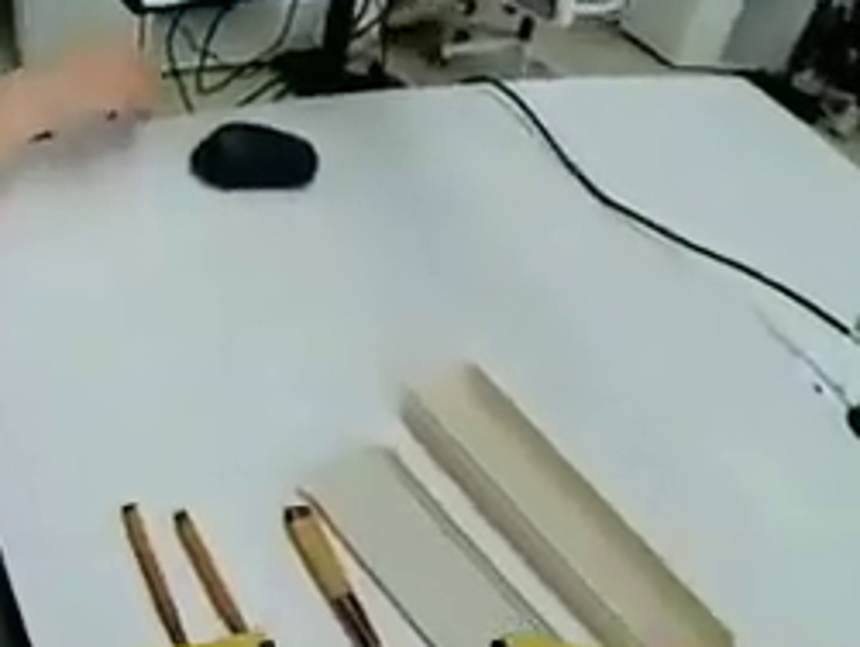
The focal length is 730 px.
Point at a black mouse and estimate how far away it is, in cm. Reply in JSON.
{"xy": [242, 160], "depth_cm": 54.7}
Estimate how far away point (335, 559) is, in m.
0.347
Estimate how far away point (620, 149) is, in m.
0.748
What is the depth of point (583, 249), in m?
0.592
